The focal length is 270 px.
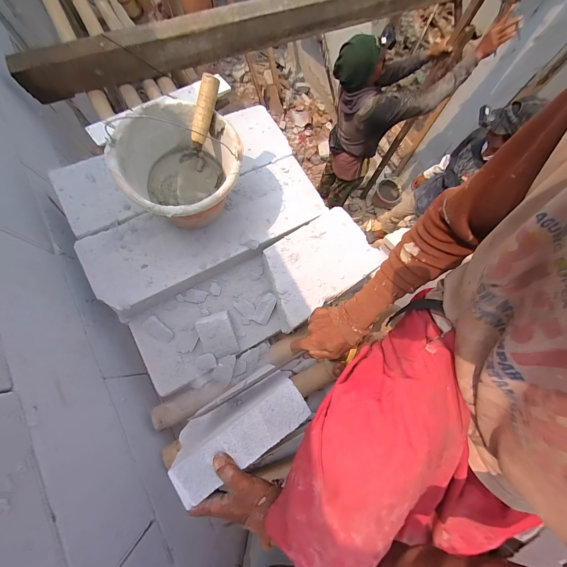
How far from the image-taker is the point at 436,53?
1.599m

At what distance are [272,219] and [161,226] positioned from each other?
26.8 cm

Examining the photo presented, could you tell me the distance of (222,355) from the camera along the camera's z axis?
631mm

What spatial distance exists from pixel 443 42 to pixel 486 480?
2.098 meters

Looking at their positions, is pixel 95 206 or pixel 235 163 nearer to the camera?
pixel 235 163

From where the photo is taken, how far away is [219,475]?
13.32 inches

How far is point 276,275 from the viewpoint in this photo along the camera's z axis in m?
0.637

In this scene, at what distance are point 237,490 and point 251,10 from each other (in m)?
1.356

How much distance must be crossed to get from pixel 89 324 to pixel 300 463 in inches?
23.72

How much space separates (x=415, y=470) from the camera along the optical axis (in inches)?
11.04

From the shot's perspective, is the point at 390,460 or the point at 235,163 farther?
the point at 235,163

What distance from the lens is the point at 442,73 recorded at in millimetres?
1485

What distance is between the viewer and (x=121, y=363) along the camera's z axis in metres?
0.684

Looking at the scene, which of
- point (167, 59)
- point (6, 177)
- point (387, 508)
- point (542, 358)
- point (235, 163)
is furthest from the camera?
point (167, 59)

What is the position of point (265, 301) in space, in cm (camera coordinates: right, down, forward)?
(-4.4, 4.4, 65.5)

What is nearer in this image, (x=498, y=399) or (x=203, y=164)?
(x=498, y=399)

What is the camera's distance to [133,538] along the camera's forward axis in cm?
43.9

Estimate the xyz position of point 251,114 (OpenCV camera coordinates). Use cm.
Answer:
(-9.4, -49.3, 78.0)

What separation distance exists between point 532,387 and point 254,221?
0.591 meters

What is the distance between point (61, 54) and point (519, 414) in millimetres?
1382

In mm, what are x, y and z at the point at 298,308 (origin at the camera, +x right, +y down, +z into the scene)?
(34, 58, 619)

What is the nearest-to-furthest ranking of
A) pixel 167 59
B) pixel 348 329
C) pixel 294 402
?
pixel 294 402 < pixel 348 329 < pixel 167 59

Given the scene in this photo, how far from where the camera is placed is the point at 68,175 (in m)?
0.658
